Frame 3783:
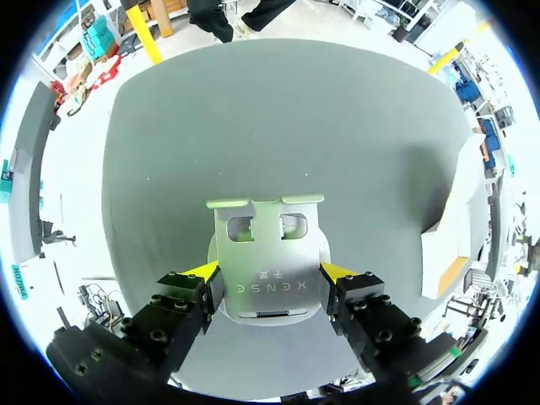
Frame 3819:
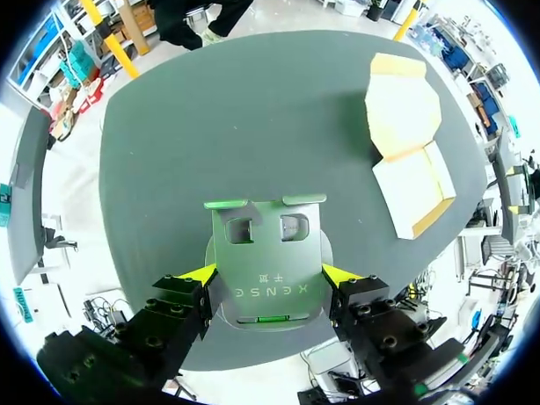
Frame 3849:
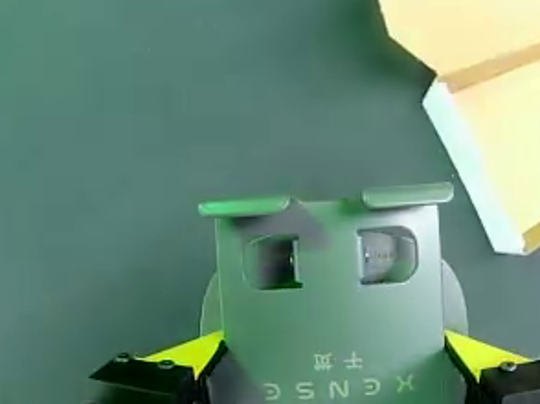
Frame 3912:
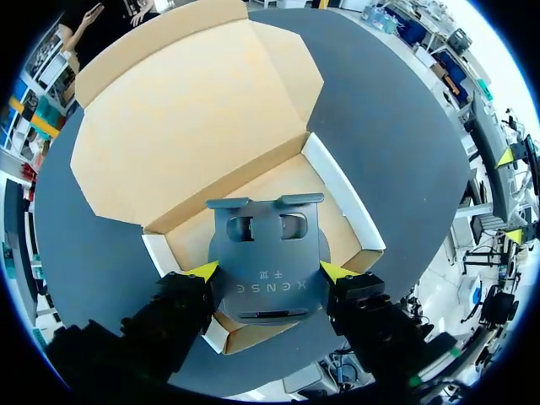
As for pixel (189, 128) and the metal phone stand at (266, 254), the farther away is pixel (189, 128).
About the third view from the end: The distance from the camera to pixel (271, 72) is 0.32 meters.
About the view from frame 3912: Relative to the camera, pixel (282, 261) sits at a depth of 0.09 meters.
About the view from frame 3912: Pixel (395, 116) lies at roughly 0.23 meters from the camera.
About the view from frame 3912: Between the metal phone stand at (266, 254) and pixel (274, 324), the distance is 0.05 meters.
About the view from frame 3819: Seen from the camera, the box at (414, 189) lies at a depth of 0.29 meters.
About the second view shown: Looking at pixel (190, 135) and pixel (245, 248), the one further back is pixel (190, 135).
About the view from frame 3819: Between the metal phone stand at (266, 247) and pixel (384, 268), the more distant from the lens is pixel (384, 268).
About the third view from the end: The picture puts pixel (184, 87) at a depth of 0.30 meters.
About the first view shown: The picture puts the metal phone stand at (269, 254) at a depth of 0.10 meters.
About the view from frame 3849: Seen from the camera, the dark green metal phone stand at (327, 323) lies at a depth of 0.10 meters.
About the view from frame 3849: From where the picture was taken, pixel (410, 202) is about 0.09 meters away.
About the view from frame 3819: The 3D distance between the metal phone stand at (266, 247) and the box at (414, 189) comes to 0.35 meters.
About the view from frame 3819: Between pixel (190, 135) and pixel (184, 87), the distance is 0.13 meters.
